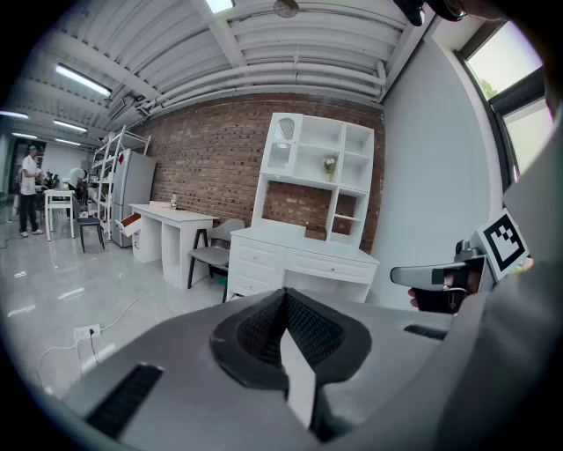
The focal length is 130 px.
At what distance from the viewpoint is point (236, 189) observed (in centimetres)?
153.6

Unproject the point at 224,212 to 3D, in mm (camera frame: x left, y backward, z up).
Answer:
(724, -1575, 140)

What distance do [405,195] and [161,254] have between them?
293.7 cm

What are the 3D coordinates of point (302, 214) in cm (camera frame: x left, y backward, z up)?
(-21.2, -145.1, 10.4)

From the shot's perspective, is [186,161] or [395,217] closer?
[395,217]

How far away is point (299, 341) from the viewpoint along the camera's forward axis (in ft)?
0.27

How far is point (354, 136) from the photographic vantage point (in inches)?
46.06

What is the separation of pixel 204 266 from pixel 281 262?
3.718 feet

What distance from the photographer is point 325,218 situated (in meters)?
1.42

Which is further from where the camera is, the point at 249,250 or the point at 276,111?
the point at 276,111

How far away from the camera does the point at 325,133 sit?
4.096ft

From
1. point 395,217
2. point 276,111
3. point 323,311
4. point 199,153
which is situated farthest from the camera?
point 199,153

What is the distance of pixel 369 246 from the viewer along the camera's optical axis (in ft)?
4.60

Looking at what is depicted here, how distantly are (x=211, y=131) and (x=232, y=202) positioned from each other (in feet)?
3.63

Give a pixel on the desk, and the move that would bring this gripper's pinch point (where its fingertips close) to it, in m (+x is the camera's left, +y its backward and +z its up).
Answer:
(303, 256), offset (-0.117, -0.702, -0.152)

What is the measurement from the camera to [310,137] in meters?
1.28

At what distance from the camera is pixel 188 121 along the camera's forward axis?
5.113ft

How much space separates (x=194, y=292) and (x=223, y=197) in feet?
3.70
